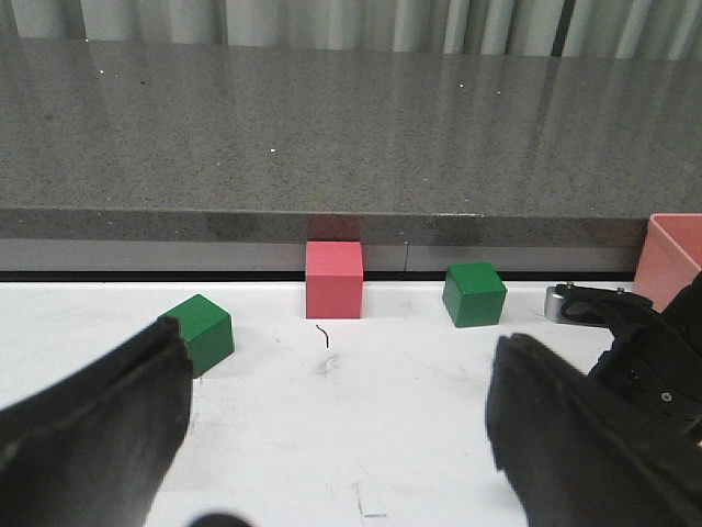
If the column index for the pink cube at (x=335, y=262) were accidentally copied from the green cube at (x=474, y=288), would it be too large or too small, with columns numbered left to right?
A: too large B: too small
A
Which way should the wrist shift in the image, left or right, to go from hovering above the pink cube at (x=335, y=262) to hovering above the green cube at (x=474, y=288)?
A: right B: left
A
